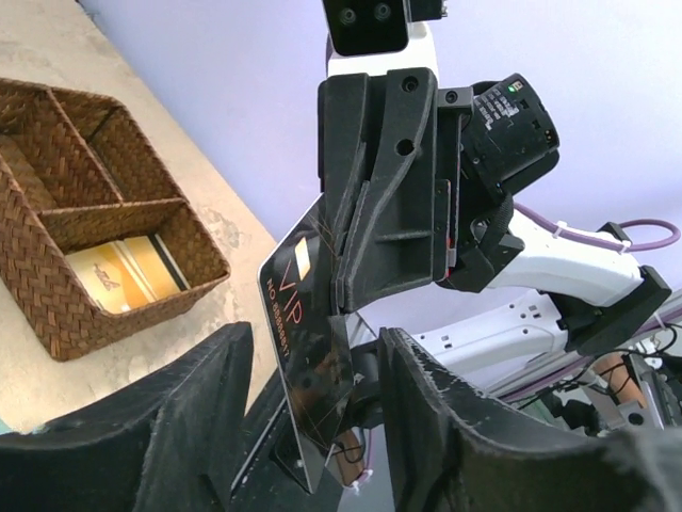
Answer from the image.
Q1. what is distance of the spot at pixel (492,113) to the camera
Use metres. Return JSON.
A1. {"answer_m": 0.287}

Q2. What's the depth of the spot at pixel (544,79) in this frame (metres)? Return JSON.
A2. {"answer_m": 0.663}

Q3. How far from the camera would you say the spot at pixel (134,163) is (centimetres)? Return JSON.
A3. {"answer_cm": 56.0}

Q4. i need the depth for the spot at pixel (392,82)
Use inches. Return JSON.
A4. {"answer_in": 8.4}

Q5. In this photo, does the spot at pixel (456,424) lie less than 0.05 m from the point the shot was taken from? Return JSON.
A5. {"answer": false}

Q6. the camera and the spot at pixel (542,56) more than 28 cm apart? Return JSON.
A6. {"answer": true}

